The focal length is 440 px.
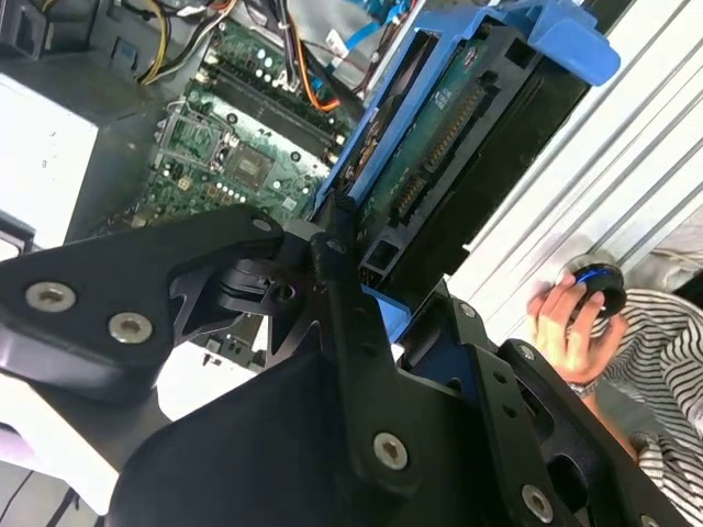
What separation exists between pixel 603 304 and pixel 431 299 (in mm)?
442

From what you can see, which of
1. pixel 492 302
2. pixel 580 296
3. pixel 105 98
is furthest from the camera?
pixel 492 302

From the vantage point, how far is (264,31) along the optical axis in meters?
0.415

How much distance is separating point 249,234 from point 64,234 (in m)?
0.335

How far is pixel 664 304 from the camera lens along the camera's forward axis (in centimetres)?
72.9

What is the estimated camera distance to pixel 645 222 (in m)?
0.493

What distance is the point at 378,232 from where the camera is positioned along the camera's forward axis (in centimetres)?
12.6

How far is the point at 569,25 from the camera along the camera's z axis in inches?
3.73

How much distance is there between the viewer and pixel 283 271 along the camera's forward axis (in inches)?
4.71

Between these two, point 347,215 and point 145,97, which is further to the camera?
point 145,97

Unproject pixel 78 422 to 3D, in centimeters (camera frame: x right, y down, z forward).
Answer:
(-4.0, 2.4, 6.4)

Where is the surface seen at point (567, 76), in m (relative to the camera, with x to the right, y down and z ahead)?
(0.052, -0.044, 0.102)

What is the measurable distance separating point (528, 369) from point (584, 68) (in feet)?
0.246

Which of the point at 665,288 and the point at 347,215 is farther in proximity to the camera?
the point at 665,288

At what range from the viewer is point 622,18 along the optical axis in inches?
15.84

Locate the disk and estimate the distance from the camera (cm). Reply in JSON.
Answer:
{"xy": [461, 143], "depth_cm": 11.3}

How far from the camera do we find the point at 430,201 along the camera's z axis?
0.120m

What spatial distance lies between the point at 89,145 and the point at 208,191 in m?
0.166
